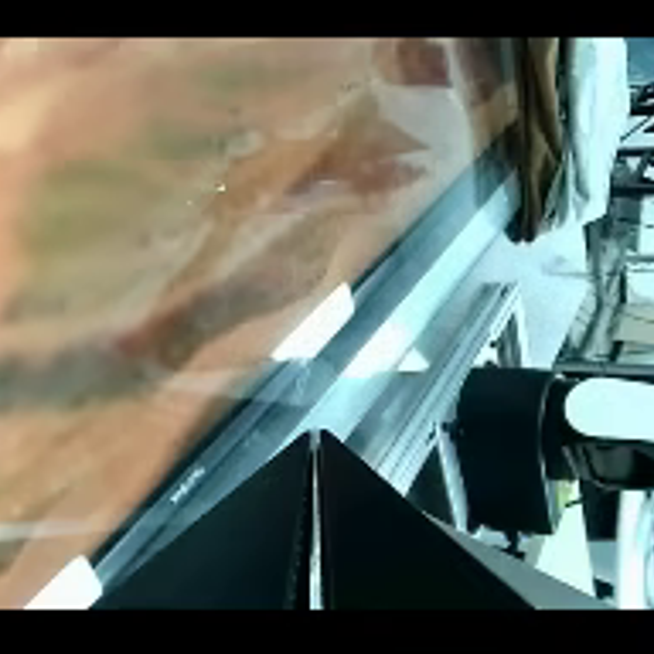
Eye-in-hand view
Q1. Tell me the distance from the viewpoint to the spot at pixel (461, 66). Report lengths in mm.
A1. 733

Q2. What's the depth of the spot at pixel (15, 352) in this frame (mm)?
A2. 338

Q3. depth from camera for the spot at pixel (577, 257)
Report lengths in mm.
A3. 1129

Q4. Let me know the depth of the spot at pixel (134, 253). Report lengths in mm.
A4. 395

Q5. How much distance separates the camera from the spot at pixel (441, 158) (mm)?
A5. 715

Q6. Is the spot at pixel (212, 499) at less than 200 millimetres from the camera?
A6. nope

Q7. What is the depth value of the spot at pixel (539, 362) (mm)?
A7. 980

